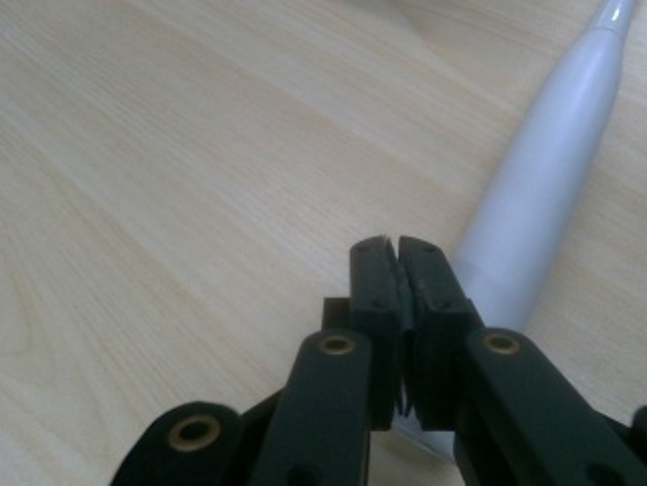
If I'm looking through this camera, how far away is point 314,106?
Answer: 6.9 inches
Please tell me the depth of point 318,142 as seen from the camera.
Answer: 6.6 inches
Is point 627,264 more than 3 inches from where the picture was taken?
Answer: yes
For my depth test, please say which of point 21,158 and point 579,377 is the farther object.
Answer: point 21,158
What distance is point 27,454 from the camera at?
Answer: 5.2 inches
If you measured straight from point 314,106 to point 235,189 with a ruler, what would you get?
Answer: 1.9 inches
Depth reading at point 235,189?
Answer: 6.4 inches
